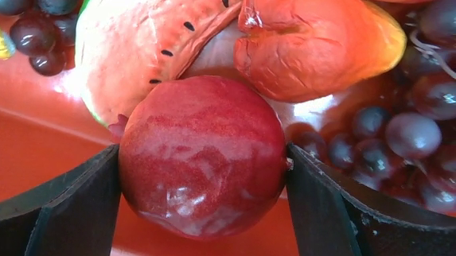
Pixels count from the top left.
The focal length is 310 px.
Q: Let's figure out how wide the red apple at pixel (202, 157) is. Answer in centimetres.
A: 6.8 cm.
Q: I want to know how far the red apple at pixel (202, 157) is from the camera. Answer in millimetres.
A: 113 mm.
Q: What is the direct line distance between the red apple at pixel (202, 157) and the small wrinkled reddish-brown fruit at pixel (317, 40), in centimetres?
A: 6.0 cm.
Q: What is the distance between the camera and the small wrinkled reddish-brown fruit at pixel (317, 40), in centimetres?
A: 11.4 cm.
